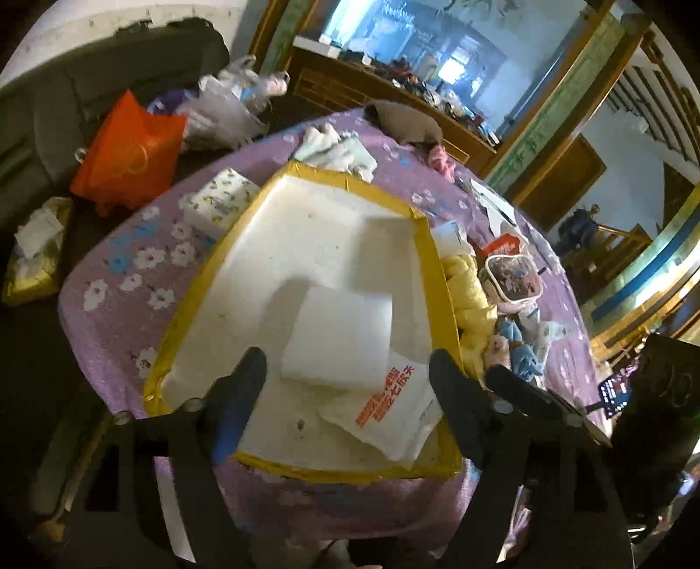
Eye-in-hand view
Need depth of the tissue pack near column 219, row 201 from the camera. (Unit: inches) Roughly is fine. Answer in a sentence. The distance between the lens and the tissue pack near column 219, row 201 is 8 in.
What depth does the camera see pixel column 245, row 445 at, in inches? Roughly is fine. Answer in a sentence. Looking through the camera, pixel column 245, row 445 is about 5 in away.
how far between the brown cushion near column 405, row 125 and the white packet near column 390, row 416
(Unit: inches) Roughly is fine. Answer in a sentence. The segment joining the brown cushion near column 405, row 125 and the white packet near column 390, row 416 has a length of 26 in.
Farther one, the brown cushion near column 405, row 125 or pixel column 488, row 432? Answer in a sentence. Depth comparison of the brown cushion near column 405, row 125 and pixel column 488, row 432: the farther is the brown cushion near column 405, row 125.
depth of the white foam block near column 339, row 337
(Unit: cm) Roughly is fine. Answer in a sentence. The white foam block near column 339, row 337 sits 18 cm from the camera.
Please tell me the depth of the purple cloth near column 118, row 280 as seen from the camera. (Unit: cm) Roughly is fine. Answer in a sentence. The distance between the lens and the purple cloth near column 118, row 280 is 15 cm.
